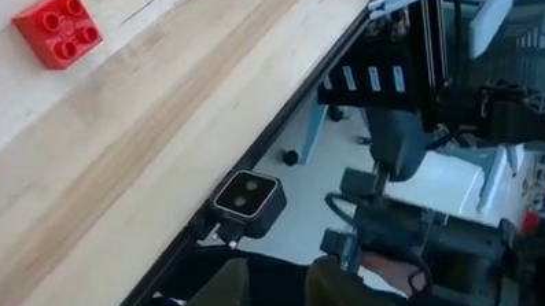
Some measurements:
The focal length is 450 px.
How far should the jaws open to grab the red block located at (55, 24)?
36 mm
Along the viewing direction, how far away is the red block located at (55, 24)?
233 mm
